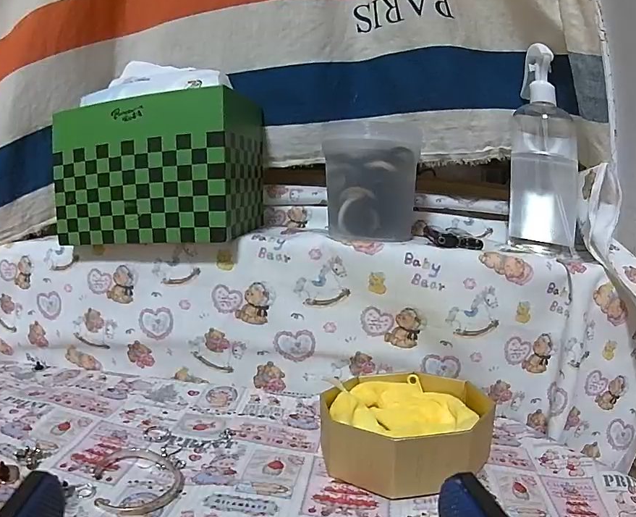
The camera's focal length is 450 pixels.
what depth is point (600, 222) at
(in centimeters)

roughly 36.1 centimeters

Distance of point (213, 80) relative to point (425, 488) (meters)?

roughly 0.362 meters

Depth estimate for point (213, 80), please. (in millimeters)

roughly 370 millimeters

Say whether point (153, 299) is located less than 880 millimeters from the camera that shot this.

yes

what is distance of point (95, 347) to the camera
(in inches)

roughly 16.1 inches

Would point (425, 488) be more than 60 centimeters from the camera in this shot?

no

